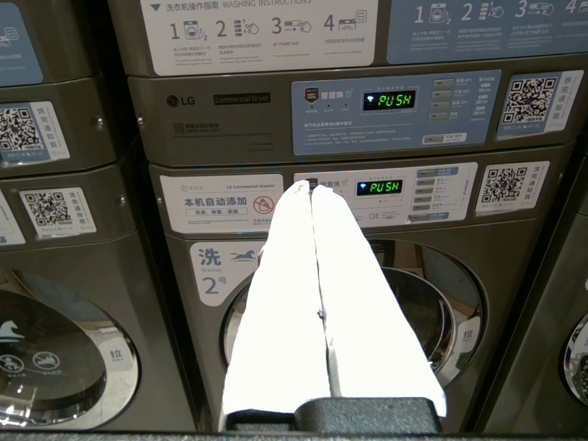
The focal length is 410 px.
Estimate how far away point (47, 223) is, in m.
0.66
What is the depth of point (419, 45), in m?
0.51
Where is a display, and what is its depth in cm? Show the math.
Position in the image: (388, 100)
Opposite edges: (364, 101), (415, 99)
Span in the image = √((415 - 364)² + (101 - 99)²) = 51 px
Real span ≈ 6.9 cm
Distance = focal length × real span / span in the image = 410 × 6.9 / 51 = 55.5 cm
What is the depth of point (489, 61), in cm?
52.9
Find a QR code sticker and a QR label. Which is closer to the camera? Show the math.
QR code sticker: pixel (530, 95), depth ≈ 56.3 cm
QR label: pixel (56, 206), depth ≈ 64.5 cm
Depths: 56.3 < 64.5
Closer to the camera: QR code sticker
